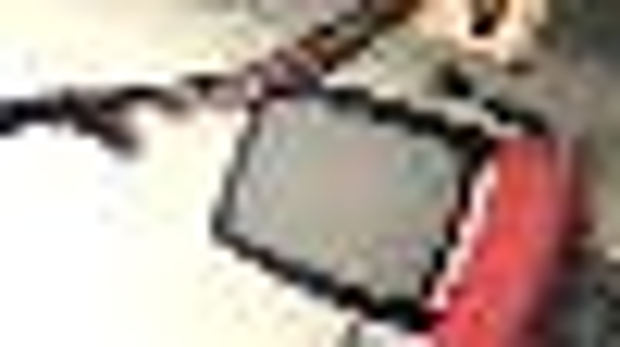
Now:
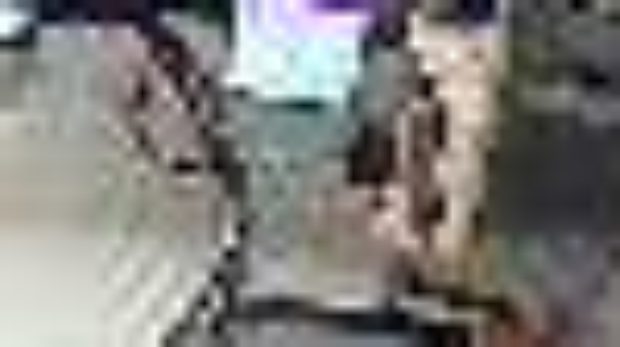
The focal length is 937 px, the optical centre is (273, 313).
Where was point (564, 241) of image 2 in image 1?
[615, 65]
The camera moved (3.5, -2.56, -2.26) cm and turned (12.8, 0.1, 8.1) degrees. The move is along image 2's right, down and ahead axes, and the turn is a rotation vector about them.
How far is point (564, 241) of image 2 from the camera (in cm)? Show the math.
Match in image 1: (615, 65)
Lens distortion: too large to triangulate
Estimated depth ≈ 250.0 cm
